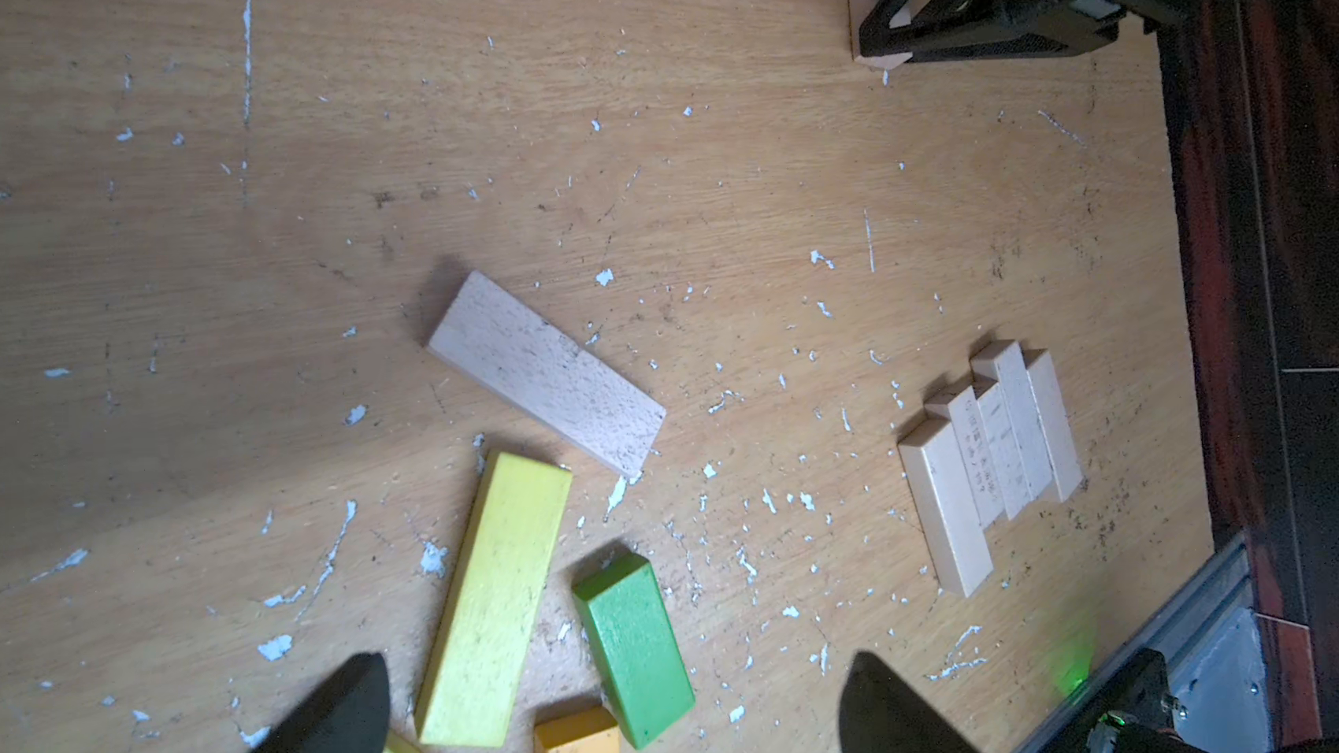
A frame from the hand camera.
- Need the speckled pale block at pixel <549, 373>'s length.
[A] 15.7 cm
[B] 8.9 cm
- [B] 8.9 cm
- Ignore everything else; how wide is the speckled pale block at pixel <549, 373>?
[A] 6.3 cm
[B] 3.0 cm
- [B] 3.0 cm
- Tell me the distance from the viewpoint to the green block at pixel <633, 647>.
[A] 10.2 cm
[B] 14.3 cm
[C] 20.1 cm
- [C] 20.1 cm
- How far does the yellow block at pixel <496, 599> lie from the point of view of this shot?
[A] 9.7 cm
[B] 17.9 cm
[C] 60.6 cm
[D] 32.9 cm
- [B] 17.9 cm
